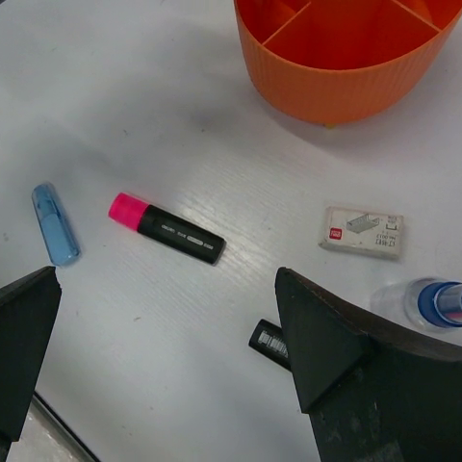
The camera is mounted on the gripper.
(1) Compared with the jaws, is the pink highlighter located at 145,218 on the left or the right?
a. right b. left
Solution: b
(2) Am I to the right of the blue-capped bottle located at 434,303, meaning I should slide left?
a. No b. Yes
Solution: a
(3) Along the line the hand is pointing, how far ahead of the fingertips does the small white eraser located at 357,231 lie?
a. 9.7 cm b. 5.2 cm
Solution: a
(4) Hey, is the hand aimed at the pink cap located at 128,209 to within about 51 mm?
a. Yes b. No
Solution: b
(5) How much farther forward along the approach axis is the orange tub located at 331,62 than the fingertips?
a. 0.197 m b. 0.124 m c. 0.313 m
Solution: a
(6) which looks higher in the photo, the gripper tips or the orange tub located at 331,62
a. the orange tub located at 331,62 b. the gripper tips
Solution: a
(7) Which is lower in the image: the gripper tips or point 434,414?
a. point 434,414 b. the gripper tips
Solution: a
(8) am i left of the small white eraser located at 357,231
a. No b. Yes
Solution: b
